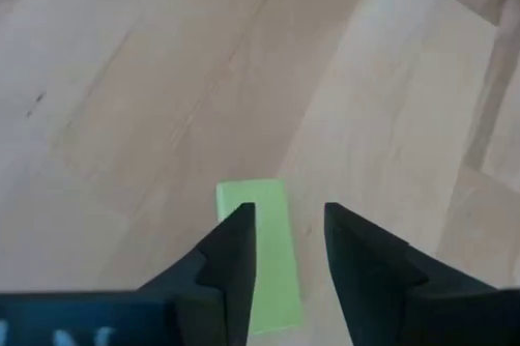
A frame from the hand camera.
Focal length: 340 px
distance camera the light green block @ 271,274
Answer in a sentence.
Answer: In camera coordinates, the light green block @ 271,274 has a depth of 149 mm.
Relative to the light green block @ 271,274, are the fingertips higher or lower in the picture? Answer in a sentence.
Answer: The fingertips are higher in the picture.
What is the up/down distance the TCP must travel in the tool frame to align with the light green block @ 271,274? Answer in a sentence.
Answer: In the wrist view, the vertical jog that puts the tool tip in line with the light green block @ 271,274 is 42 mm down.
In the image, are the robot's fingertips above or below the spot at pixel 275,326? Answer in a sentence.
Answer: In the image, the robot's fingertips are above the spot at pixel 275,326.
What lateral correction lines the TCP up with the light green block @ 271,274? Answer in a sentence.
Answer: The left/right displacement of the light green block @ 271,274 relative to the tool tip is 7 mm to the left.
